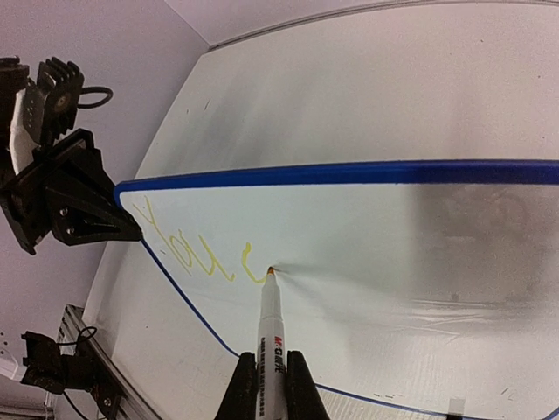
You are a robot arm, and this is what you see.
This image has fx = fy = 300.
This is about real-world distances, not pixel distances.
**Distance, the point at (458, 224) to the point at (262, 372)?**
7.5 cm

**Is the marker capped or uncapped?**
uncapped

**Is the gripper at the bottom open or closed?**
It is closed around the marker.

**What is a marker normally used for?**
It is used for writing or drawing.

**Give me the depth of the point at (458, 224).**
7.9 cm

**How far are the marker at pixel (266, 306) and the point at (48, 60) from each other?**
18.7 cm

